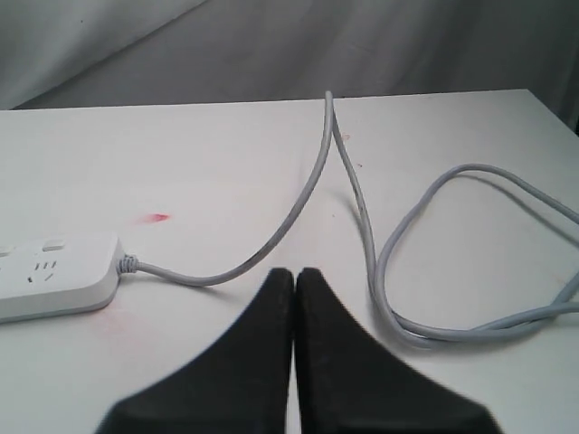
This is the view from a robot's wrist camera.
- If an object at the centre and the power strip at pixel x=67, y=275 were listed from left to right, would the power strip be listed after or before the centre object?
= before
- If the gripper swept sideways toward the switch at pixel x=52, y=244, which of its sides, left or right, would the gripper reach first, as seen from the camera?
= right
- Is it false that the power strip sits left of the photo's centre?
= no
